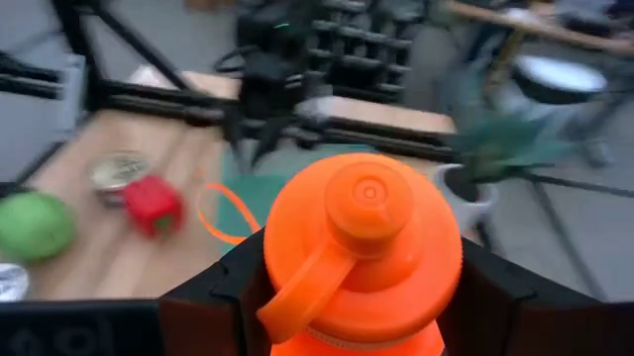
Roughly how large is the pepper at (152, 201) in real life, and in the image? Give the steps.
Actual size ≈ 8.2 cm
Edge pixels: (141, 179), (168, 233)
Size in pixels = √((168 − 141)² + (233 − 179)²) = 60 px
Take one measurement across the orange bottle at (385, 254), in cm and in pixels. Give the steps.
Actual size ≈ 4.6 cm
Edge pixels: (264, 254), (461, 254)
Size in pixels = 461 − 264 = 197 px
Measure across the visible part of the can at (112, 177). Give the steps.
Actual size ≈ 8.6 cm
Edge pixels: (97, 195), (135, 151)
Size in pixels = √((135 − 97)² + (195 − 151)²) = 58 px
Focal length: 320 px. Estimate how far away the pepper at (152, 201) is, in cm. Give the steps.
Depth = focal length × actual size / size in pixels = 320 × 8.2 / 60 = 43.7 cm
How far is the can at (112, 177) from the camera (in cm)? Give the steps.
Depth = focal length × actual size / size in pixels = 320 × 8.6 / 58 = 47.4 cm
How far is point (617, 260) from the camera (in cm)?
172.4
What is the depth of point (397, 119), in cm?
75.1
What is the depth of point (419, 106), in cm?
244.9
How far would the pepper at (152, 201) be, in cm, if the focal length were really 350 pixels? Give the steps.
Depth = focal length × actual size / size in pixels = 350 × 8.2 / 60 = 47.8 cm
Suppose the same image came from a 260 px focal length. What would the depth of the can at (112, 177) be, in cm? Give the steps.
Depth = focal length × actual size / size in pixels = 260 × 8.6 / 58 = 38.6 cm
